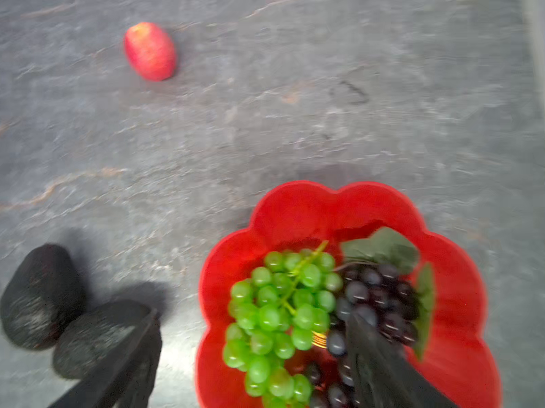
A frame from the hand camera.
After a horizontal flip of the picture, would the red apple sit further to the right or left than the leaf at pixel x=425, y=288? right
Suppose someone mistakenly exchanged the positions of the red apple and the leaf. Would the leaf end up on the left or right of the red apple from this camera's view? left
